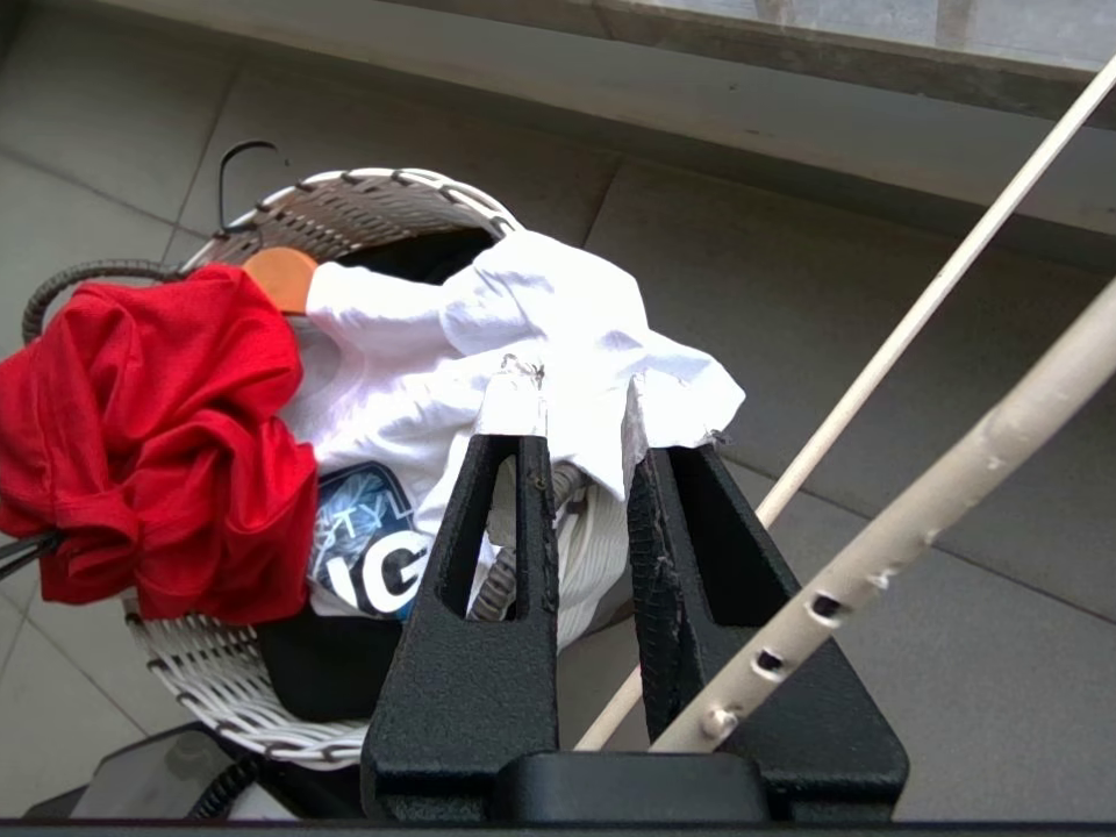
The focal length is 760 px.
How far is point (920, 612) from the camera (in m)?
0.565
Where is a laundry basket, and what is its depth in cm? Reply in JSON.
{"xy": [364, 207], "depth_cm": 48.0}
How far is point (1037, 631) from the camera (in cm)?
53.0
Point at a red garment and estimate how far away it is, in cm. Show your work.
Location: (152, 463)
Opposite edges: (121, 286), (169, 616)
Size in the image = √((169 - 121)² + (616 - 286)²) = 333 px
Real size ≈ 18.8 cm
Depth = focal length × real size / size in the image = 760 × 18.8 / 333 = 42.9 cm
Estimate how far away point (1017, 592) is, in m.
0.538
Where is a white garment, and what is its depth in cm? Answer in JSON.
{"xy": [406, 347], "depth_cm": 39.7}
